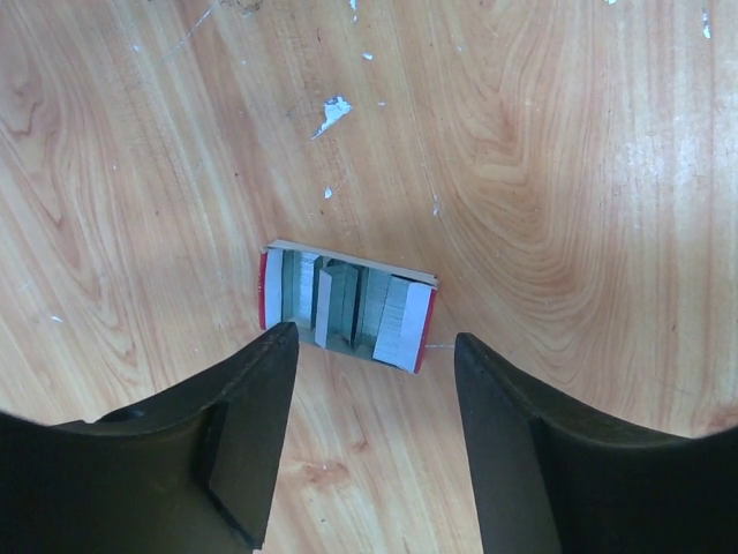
**The surface at [539, 523] is how far from the camera?**
approximately 68 millimetres

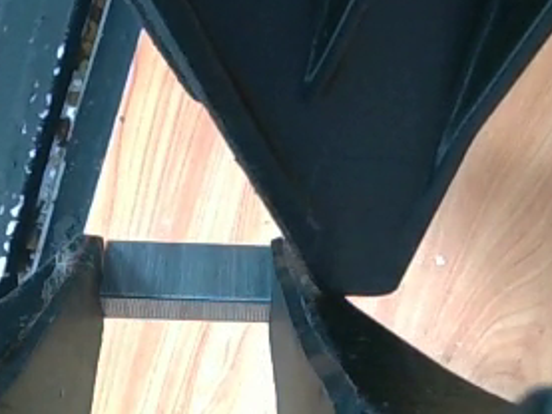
**The surface at [226, 116] is how far from the camera?**
approximately 86 millimetres

